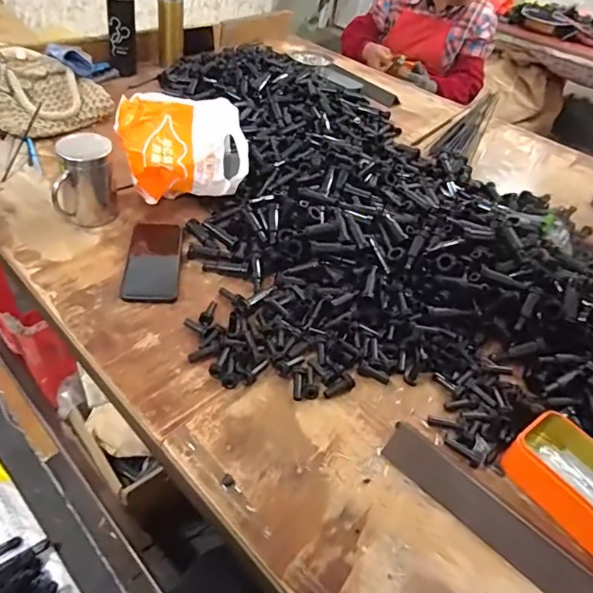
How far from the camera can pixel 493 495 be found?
0.504 metres

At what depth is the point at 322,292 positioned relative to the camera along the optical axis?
2.175ft

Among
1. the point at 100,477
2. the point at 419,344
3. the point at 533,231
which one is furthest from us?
the point at 100,477

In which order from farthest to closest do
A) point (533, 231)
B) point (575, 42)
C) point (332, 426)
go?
point (575, 42) → point (533, 231) → point (332, 426)

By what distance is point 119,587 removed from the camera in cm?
102.6

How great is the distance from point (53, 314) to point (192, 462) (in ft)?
0.837

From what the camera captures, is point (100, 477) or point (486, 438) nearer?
point (486, 438)

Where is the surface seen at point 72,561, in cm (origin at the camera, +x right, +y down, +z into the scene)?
(-47.8, 55.1, 103.9)

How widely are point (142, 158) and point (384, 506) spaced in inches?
20.99

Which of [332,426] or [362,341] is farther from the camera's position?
[362,341]

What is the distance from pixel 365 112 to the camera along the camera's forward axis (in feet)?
3.479

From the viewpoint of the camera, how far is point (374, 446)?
537mm

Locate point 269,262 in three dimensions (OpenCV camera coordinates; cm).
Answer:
(-4.2, -5.2, 67.9)

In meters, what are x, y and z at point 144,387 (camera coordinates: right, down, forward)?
(-0.171, 0.098, 0.531)

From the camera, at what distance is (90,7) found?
2170 mm

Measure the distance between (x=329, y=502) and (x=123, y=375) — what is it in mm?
254

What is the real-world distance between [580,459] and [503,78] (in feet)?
6.416

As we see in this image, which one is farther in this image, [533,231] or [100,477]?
[100,477]

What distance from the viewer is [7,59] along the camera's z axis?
83.9cm

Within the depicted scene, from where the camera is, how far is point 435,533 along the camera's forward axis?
488 millimetres

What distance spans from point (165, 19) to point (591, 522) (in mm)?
1200

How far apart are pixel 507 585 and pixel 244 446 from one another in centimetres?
26.0

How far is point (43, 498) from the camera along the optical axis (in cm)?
109.9
